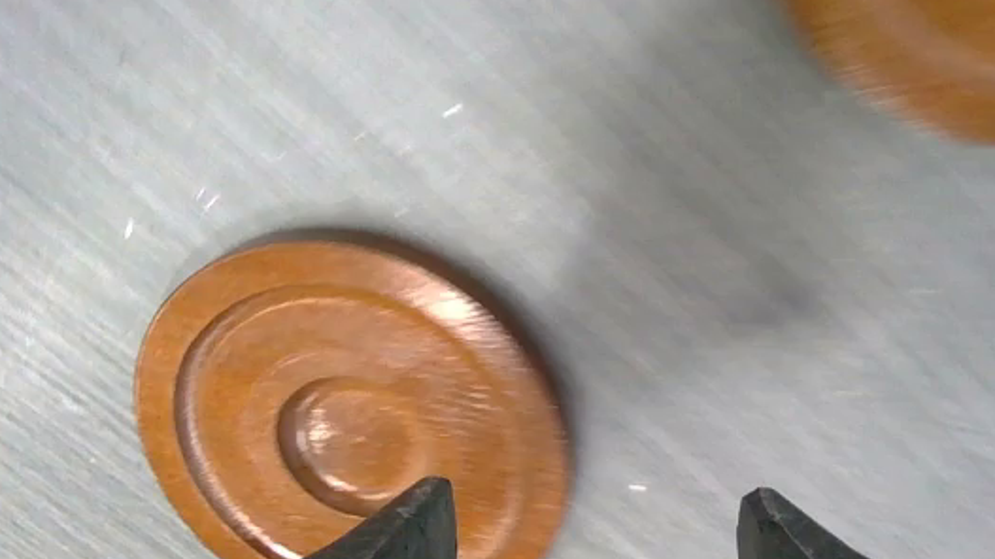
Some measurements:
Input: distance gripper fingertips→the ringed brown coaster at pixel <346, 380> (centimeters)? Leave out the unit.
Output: 7.9
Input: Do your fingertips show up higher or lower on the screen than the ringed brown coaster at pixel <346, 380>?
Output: lower
